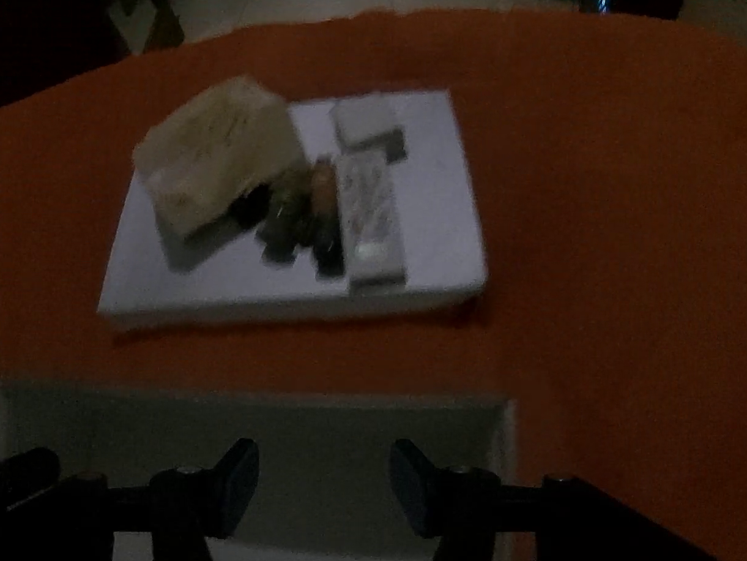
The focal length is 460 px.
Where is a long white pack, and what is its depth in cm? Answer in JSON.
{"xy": [375, 216], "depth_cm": 36.0}
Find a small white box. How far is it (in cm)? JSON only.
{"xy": [364, 119], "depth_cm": 38.9}
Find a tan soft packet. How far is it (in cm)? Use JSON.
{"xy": [221, 150], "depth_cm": 35.4}
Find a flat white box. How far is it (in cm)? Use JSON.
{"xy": [436, 173], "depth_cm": 38.2}
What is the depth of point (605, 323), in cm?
34.0
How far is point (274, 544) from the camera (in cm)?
32.8
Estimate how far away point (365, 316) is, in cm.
37.9
